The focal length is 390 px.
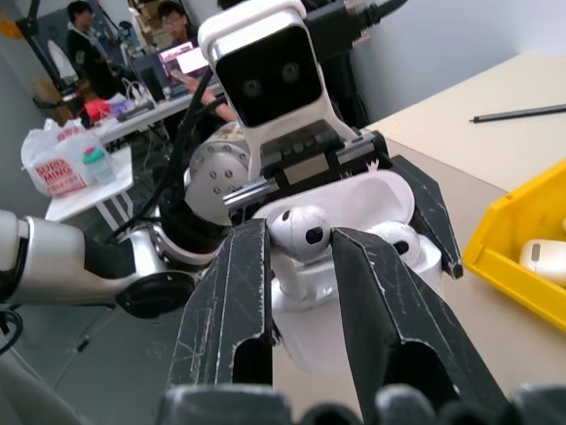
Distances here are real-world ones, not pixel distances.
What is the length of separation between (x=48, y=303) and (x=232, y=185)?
16.9 cm

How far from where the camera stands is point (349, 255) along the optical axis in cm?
8.6

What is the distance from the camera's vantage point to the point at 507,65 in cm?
77.4

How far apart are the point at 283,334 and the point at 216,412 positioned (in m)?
0.087

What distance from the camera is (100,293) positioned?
30.2cm

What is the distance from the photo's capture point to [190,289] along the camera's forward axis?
32.5cm

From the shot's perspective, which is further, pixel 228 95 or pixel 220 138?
pixel 220 138

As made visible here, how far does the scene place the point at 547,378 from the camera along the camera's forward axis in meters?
0.274

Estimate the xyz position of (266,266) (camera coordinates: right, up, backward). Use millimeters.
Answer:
(-3, -10, -74)

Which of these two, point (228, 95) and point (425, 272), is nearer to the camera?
point (425, 272)

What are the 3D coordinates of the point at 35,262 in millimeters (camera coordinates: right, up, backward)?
(-174, -35, -265)

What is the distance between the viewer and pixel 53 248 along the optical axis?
10.85 inches

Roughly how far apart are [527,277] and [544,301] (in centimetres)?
2.1

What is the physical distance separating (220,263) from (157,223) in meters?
0.248

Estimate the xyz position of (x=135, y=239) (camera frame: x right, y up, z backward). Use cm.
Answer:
(-12.5, -2.3, -32.6)

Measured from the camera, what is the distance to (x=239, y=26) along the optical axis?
14.6 cm

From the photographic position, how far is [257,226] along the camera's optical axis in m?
0.092

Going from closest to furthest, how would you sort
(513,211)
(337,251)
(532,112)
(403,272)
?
1. (403,272)
2. (337,251)
3. (513,211)
4. (532,112)

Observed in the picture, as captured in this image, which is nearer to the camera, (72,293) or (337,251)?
(337,251)

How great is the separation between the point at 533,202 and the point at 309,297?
30.9 centimetres

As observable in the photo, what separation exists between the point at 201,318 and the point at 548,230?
40.3 cm

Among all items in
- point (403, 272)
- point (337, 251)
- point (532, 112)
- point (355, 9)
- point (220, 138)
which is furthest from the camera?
point (532, 112)

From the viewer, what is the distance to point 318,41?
15.6cm
